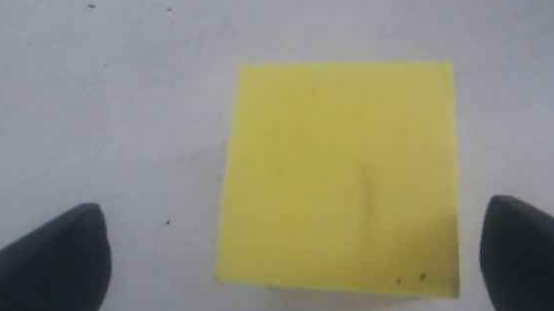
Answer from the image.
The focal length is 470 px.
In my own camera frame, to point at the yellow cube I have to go up.
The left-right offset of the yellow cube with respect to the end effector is 1.3 cm right.
